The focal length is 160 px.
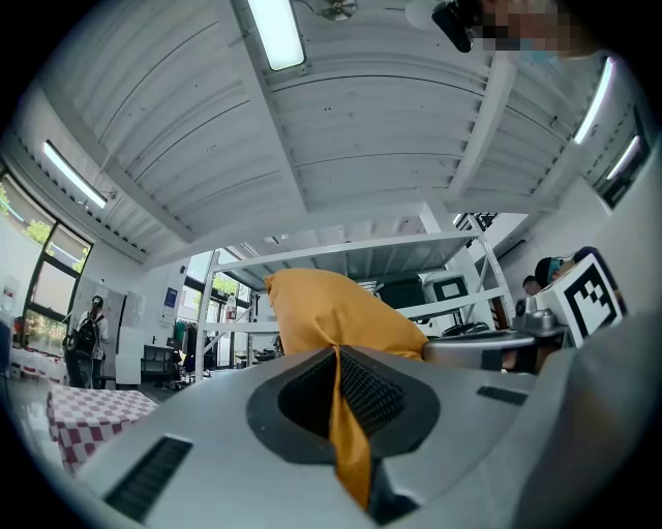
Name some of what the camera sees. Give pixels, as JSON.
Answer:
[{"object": "pillow", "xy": [336, 315]}]

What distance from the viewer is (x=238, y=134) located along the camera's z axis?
981mm

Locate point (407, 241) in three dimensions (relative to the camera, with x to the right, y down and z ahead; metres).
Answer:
(0.430, -0.149, 0.862)

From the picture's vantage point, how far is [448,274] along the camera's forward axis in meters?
0.912

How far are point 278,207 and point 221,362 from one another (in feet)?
15.368

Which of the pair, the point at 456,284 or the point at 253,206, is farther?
the point at 253,206

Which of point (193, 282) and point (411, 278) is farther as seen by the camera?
point (193, 282)

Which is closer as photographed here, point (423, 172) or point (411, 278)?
point (411, 278)

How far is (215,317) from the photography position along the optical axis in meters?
4.165

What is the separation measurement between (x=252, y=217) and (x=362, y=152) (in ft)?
5.005

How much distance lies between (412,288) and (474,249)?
3879 millimetres

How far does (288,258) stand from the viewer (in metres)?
0.931

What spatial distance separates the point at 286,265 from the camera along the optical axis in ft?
3.359

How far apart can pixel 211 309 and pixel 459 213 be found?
20.662 feet

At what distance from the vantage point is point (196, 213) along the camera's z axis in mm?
1658

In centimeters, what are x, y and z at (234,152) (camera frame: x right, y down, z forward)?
(-92.8, -106.8, 111.5)

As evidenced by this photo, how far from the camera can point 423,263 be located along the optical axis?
1221mm

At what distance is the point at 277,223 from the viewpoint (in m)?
1.798
